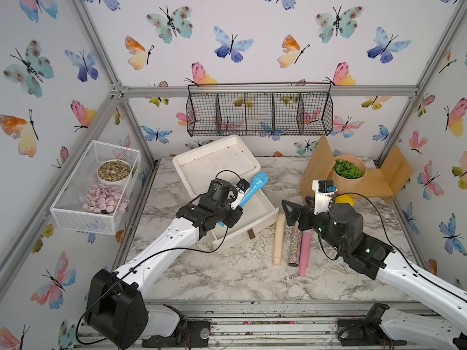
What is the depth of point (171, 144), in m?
1.184
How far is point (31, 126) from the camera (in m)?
0.628
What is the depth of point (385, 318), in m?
0.633
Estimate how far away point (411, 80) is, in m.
0.941
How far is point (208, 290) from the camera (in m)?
0.839
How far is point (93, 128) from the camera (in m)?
0.793
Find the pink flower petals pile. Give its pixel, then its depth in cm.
(101, 198), 63.7 cm
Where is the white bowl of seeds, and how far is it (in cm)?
(111, 171), 73.5 cm
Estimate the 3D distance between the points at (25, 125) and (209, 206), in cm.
51.1
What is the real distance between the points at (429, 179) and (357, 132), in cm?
36.3
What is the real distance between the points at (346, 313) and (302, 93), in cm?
81.2
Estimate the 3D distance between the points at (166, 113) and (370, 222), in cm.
98.9
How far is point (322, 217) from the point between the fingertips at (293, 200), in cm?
12.2
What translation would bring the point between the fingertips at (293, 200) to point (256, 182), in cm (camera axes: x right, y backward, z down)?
-11.2, -9.7, -5.5
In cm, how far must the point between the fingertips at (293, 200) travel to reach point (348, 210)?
20.7
